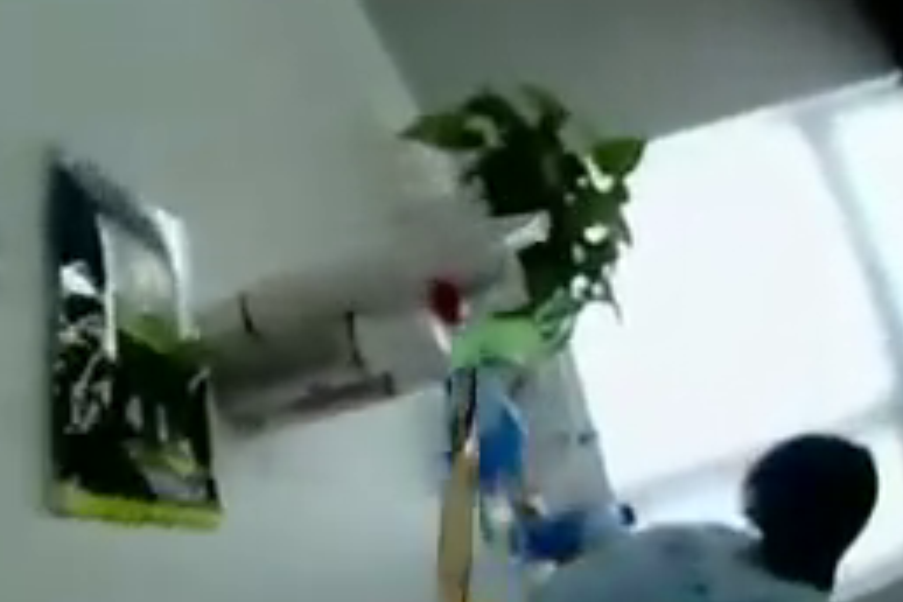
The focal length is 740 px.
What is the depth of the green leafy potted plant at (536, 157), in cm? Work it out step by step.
Physical size ≈ 32.8 cm
Opposite edges: (489, 88), (611, 267)
Size in pixels = sqrt((611 - 489)^2 + (267 - 88)^2) = 217 px
Distance = focal length * physical size / size in pixels = 740 * 32.8 / 217 = 111.9 cm
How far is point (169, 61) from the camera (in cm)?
42.3
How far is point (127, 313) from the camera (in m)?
0.296
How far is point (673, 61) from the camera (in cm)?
254.2
